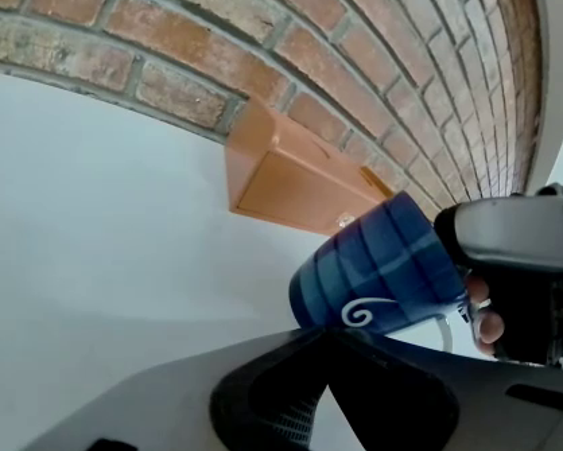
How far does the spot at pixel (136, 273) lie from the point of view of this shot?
104 mm
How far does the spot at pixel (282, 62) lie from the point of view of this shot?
214 mm
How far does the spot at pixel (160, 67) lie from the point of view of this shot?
187 mm
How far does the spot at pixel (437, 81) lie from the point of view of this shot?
254 mm
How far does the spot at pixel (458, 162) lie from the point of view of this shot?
425 mm
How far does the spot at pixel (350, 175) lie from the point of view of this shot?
260 mm
